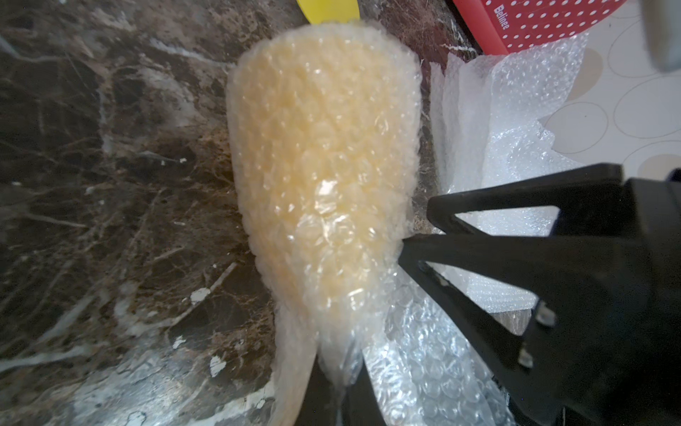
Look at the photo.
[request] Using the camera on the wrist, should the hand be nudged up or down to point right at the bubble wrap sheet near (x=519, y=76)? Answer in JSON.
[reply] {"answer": "up"}
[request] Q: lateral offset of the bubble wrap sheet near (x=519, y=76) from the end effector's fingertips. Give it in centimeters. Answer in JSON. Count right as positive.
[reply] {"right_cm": 18.2}
